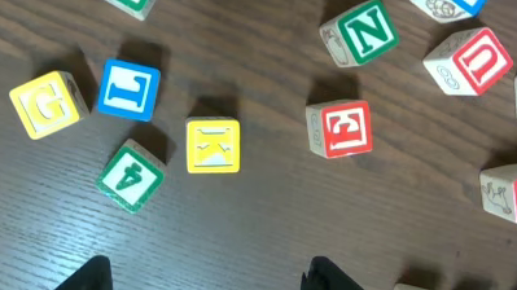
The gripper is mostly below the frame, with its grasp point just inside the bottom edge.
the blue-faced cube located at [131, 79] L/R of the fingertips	left
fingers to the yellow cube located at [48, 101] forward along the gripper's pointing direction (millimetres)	145
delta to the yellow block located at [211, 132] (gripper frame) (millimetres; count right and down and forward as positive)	[4, 34, 145]
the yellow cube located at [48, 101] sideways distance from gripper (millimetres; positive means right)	-86
